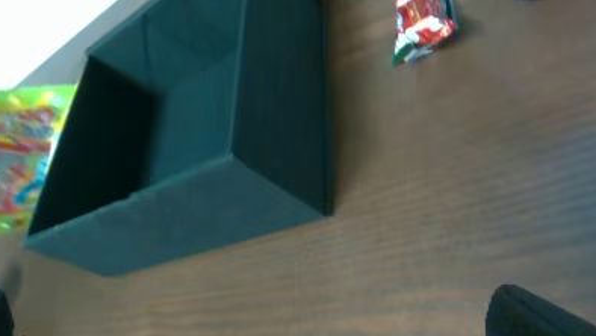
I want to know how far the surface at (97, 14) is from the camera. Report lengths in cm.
72.3 centimeters
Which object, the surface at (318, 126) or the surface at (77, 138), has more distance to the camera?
the surface at (77, 138)
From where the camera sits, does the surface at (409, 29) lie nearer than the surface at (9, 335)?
no
